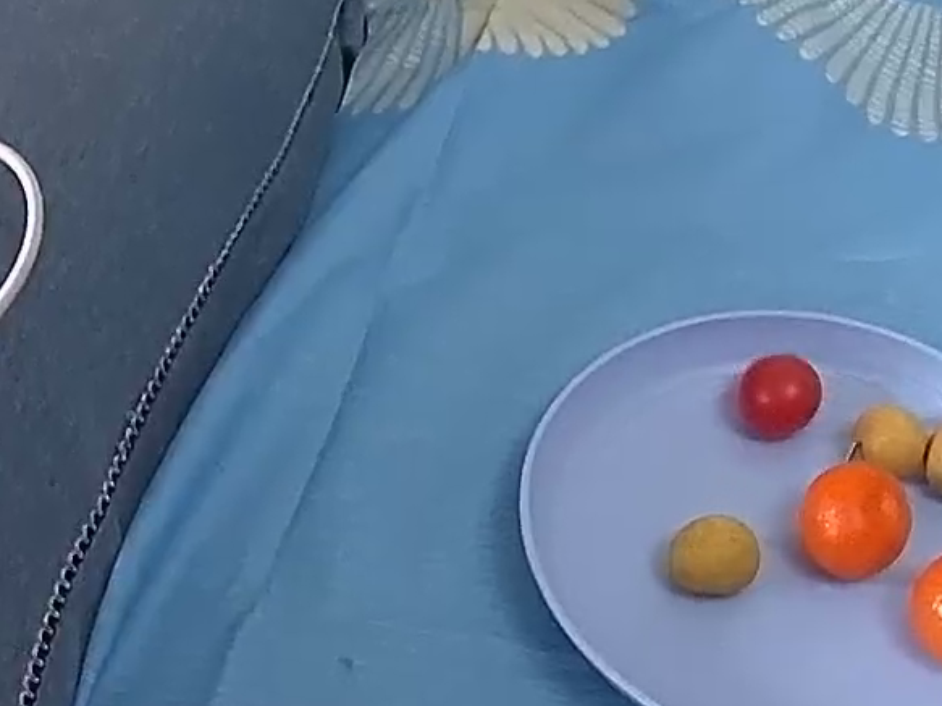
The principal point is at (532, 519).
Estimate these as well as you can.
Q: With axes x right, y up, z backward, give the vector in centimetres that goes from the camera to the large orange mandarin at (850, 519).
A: [11.3, -0.7, -36.7]
